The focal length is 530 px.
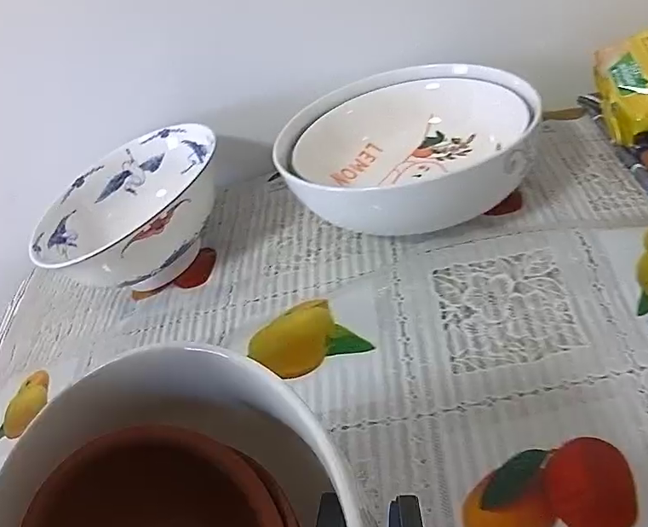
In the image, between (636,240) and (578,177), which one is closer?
(636,240)

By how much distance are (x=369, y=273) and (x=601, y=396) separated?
17.1 centimetres

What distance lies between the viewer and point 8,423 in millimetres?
371

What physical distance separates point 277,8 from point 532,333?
1.130ft

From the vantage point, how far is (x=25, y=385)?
1.308 ft

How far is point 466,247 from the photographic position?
13.23 inches

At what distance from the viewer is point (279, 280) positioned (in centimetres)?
38.0

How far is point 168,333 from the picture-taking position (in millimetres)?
380

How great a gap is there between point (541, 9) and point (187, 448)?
0.469 meters

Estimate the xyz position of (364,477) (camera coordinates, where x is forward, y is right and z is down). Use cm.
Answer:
(24.5, 2.0, 10.5)

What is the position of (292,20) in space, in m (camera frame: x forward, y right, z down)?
(0.434, -0.031, -0.218)

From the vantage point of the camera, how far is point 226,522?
0.114 meters

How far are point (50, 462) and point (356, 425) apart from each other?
17.2 cm

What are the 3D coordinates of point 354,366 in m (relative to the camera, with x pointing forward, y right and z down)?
(0.300, 0.018, 0.059)

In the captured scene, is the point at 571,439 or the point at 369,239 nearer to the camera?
the point at 571,439

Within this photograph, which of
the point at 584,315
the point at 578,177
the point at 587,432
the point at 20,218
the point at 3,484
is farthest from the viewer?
the point at 20,218

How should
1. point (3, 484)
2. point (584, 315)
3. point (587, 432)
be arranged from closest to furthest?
point (3, 484), point (587, 432), point (584, 315)

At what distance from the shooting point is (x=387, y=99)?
0.443m

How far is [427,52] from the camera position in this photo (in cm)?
45.0

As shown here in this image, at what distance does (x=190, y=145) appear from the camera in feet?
1.503

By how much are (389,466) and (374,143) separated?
0.940 ft

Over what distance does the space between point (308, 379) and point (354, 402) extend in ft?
0.113

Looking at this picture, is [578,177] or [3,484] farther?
[578,177]
